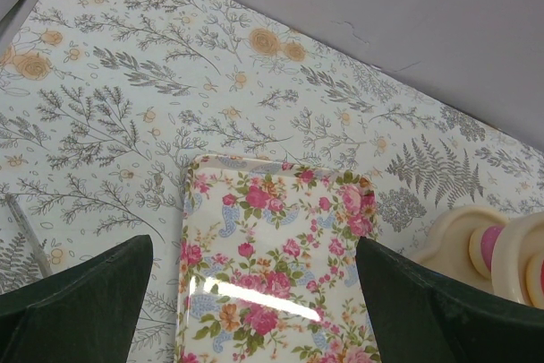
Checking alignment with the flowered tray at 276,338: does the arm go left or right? right
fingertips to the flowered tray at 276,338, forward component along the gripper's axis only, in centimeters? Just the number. 3.6
